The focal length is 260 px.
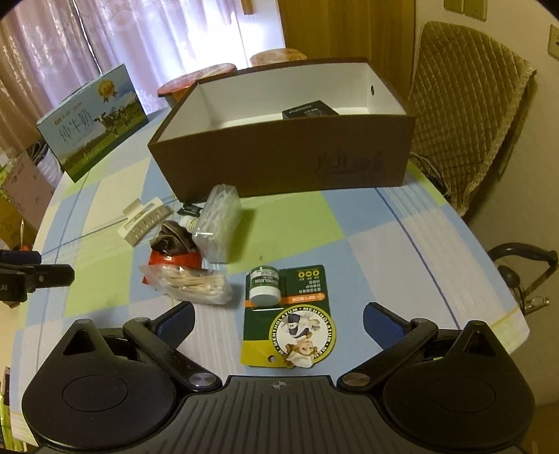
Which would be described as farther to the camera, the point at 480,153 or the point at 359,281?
the point at 480,153

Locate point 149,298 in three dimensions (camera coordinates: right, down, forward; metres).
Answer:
(-0.165, 0.072, 0.300)

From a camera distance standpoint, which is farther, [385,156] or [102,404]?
[385,156]

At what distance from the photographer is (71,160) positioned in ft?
1.580

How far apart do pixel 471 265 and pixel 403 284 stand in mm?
98

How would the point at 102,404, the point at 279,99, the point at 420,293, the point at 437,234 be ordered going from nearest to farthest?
1. the point at 102,404
2. the point at 420,293
3. the point at 437,234
4. the point at 279,99

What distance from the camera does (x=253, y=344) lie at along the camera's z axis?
244mm

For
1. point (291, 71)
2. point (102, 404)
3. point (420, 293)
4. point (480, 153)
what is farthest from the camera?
point (480, 153)

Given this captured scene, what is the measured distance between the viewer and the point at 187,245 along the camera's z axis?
0.301 m

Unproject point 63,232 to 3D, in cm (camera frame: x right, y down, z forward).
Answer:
(-46.3, -2.2, 42.0)

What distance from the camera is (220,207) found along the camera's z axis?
300 mm

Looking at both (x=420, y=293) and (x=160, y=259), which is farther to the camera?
(x=160, y=259)

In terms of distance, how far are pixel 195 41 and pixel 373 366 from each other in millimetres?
1593

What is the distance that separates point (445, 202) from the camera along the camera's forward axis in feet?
1.026

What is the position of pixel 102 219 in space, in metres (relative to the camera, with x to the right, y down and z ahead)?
(-0.335, -0.043, 0.414)

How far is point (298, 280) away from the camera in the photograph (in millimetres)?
282

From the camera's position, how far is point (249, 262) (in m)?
0.309

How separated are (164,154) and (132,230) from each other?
127 millimetres

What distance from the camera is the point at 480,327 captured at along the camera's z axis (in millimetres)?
69

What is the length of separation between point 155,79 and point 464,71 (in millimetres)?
1508

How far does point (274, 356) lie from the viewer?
0.234 metres

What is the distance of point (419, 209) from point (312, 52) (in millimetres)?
638

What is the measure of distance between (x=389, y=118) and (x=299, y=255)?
0.629ft
